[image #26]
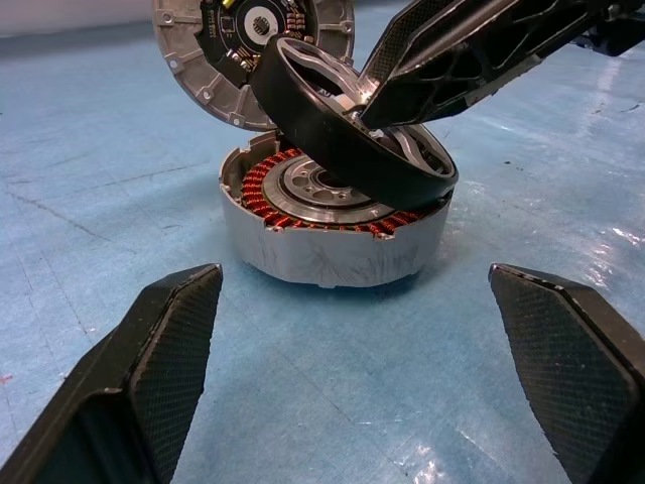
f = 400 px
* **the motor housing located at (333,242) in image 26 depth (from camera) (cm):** 13.1
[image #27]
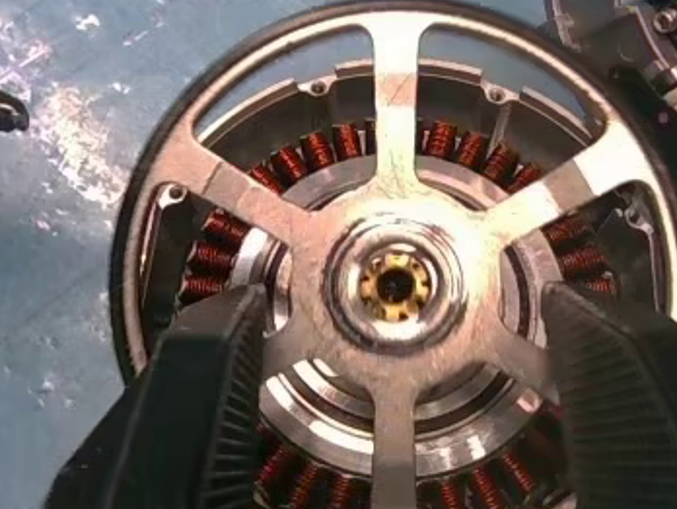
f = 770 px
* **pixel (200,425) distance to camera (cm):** 7.1
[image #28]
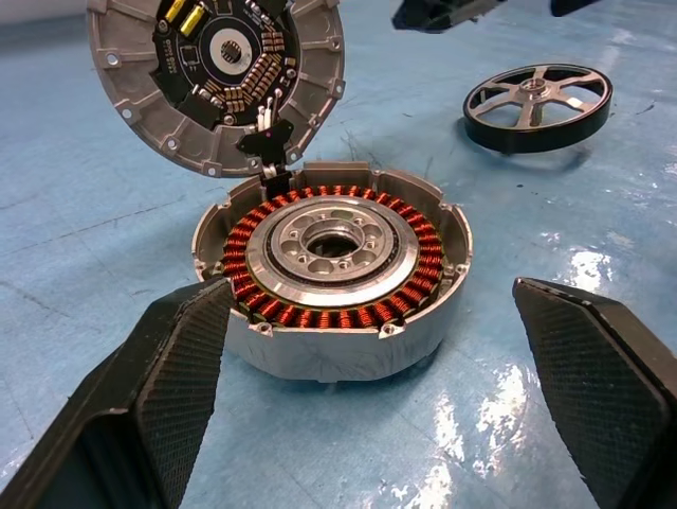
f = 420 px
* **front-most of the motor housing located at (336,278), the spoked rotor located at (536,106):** motor housing
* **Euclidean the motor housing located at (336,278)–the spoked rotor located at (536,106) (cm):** 20.6
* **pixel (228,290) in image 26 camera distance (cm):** 15.7
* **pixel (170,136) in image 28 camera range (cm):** 15.4
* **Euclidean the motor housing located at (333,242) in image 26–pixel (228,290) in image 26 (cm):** 5.2
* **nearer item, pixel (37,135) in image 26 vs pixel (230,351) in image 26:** pixel (230,351) in image 26
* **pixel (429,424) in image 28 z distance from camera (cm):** 13.0
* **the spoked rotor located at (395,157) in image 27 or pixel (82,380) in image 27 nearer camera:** spoked rotor located at (395,157) in image 27
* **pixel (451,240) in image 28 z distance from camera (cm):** 15.8
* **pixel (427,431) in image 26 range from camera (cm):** 11.4
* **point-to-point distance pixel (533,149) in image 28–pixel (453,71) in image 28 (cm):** 17.3
